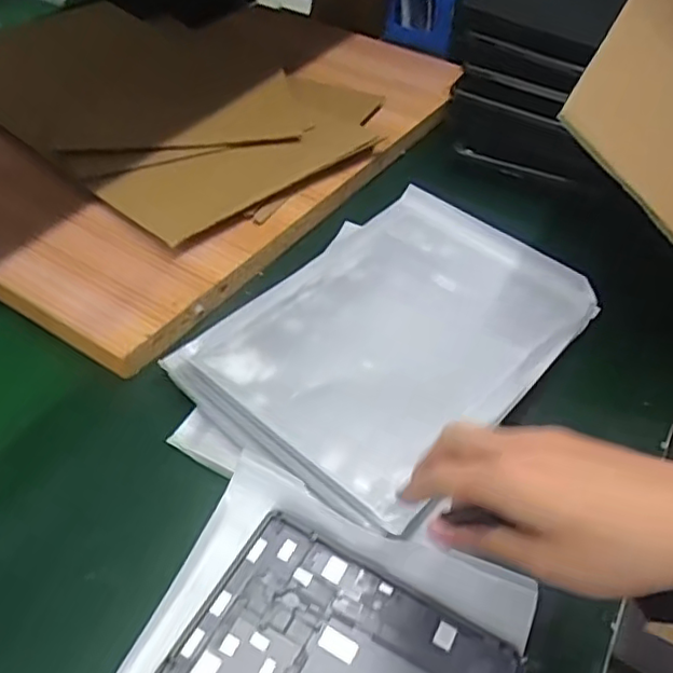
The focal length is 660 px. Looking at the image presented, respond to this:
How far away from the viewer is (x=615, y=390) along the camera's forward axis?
0.66m

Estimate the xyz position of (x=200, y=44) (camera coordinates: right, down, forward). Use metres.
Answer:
(-0.189, -0.404, 0.914)

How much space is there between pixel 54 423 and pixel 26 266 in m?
0.15

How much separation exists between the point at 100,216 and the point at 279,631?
0.39 meters

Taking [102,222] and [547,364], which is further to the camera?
[102,222]

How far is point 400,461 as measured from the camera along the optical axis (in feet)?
1.36

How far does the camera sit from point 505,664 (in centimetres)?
36.9

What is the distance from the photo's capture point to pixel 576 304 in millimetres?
530

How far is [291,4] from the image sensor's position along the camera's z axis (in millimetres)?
1144

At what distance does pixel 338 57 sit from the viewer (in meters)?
0.85

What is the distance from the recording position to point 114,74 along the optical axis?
913 millimetres

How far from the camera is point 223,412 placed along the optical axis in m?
0.45

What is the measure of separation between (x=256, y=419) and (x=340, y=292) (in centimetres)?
14.2

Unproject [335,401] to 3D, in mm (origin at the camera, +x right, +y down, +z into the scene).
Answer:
(0, 44, 447)

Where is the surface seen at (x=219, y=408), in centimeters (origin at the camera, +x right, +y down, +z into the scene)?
(-8.0, 4.9, 45.1)

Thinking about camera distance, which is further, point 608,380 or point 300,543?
point 608,380

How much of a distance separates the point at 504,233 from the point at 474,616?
0.33 m

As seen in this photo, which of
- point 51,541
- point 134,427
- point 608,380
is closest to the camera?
point 51,541

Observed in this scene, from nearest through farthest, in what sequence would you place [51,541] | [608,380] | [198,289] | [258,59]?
[51,541], [198,289], [608,380], [258,59]

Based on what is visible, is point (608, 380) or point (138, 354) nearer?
point (138, 354)

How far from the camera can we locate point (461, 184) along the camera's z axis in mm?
692

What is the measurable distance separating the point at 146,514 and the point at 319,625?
12.8 cm

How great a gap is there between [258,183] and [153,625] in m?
0.42
